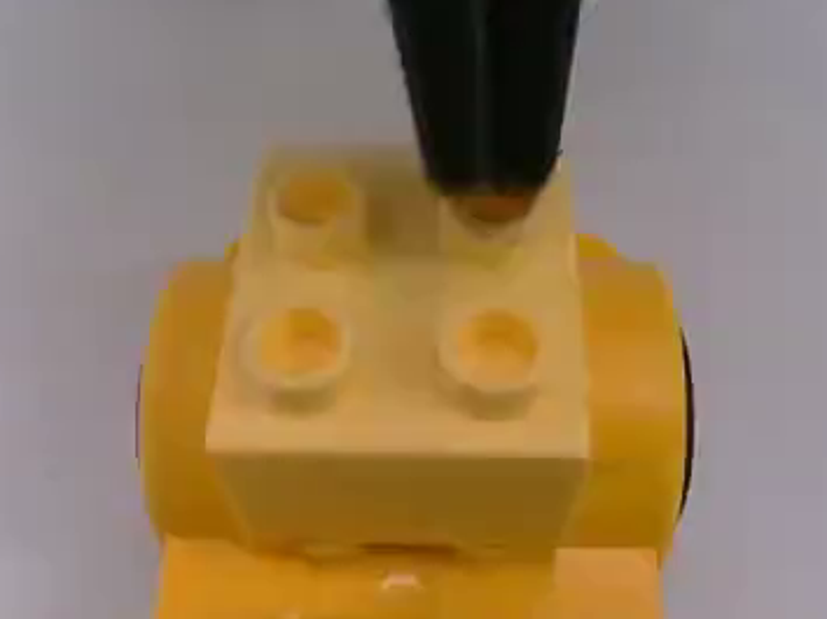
Q: Judging by the image, how wide do you think the pale yellow block seen at (x=398, y=414) is?
A: 1.3 inches.
Q: Range to the pale yellow block seen at (x=398, y=414)?
A: 3.2 inches.
